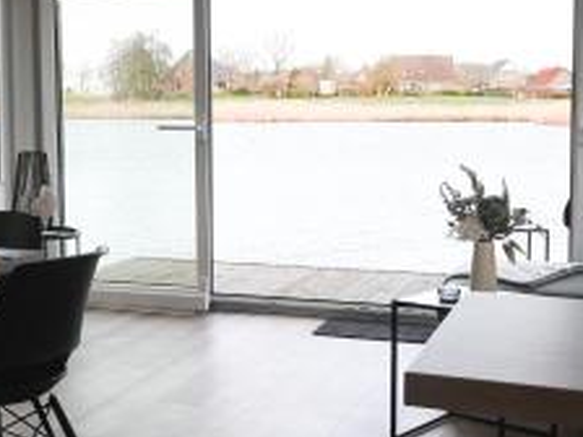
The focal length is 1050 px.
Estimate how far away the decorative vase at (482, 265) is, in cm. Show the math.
Opposite edges: (483, 239), (483, 291)
Real span ≈ 20.3 cm
Span in the image = 291 - 239 = 52 px
Distance from the camera = focal length * real span / span in the image = 1050 * 20.3 / 52 = 409.9 cm
